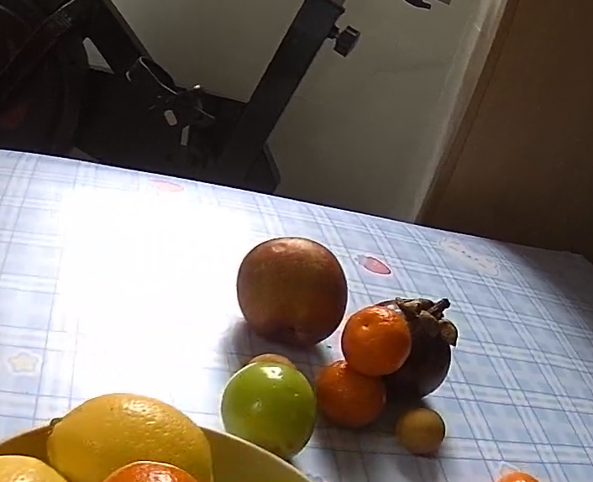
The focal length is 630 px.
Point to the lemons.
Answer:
(129, 446)

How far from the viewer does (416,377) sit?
0.343 m

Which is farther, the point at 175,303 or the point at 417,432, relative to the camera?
the point at 175,303

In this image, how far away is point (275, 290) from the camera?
34.9cm

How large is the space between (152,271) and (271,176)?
789mm

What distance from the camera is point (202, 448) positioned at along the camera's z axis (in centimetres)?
21.9

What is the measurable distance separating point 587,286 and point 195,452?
57.1 centimetres

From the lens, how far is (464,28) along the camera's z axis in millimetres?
1194

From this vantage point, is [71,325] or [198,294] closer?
[71,325]

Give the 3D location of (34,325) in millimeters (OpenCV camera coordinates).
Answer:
(-142, 44, 319)

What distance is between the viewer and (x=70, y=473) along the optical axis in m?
0.200

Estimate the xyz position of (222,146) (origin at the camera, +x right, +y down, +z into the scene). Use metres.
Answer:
(-0.128, -0.171, 1.124)

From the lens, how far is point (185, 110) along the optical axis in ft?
2.986

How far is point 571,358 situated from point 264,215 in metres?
0.286

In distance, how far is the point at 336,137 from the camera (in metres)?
1.388

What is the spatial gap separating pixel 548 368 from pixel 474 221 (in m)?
0.311

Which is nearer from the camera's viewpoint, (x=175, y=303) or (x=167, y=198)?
(x=175, y=303)

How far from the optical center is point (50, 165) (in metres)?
0.490
